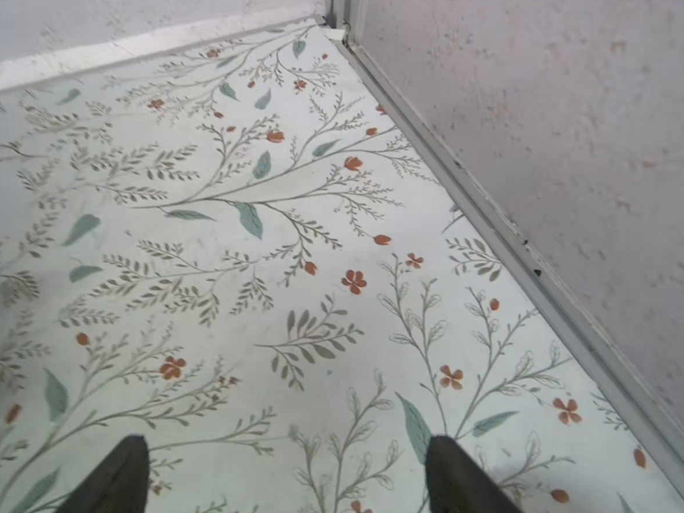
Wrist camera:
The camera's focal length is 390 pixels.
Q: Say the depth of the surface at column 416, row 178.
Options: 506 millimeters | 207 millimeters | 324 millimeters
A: 324 millimeters
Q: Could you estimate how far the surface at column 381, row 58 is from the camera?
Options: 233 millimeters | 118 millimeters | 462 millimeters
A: 462 millimeters
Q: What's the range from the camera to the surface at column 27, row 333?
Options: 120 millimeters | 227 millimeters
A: 227 millimeters
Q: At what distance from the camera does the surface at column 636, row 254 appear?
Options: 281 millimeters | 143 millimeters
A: 281 millimeters
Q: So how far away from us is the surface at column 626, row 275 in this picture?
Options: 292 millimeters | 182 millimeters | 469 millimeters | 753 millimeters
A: 292 millimeters
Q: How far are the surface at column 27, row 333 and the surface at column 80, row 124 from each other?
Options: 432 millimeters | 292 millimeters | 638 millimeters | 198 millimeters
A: 198 millimeters
